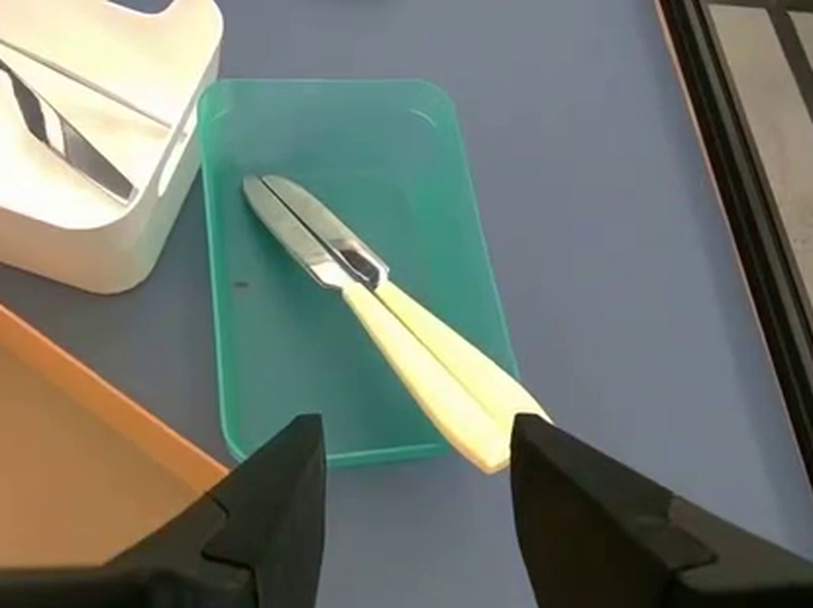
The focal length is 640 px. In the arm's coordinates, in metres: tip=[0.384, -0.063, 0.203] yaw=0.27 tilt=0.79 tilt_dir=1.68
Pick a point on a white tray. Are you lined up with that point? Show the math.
White tray: pixel (128, 226)
Where the gripper would land if lowered straight down: (300, 568)
Gap right in the picture ≈ -0.086 m
Gap up in the picture ≈ 0.135 m
Picture right, in the arm's axes = (cos(yaw), sin(yaw)) = (cos(0.27), sin(0.27)) = (0.964, 0.267)
Picture up, in the arm's axes = (-sin(yaw), cos(yaw)) = (-0.267, 0.964)
Move = gap right × picture right + gap up × picture up = -0.086 × (0.964, 0.267) + 0.135 × (-0.267, 0.964) = (-0.119, 0.107) m
Target = tip + move = (0.384, -0.063) + (-0.119, 0.107) = (0.265, 0.044) m
Length of the move = √((-0.119)² + 0.107²) = 0.160 m
Lined up (within 0.02 m)? 0.160 ≥ 0.02, so no
